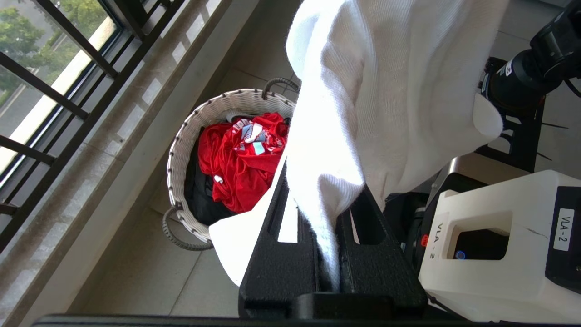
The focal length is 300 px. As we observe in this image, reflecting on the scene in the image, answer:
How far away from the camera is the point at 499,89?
21.68 inches

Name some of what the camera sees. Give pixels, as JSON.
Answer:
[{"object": "red cloth", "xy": [236, 164]}]

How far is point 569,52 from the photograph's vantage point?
0.429 metres

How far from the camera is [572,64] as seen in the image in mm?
439

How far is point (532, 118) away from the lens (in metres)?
0.566

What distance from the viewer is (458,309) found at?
432 mm
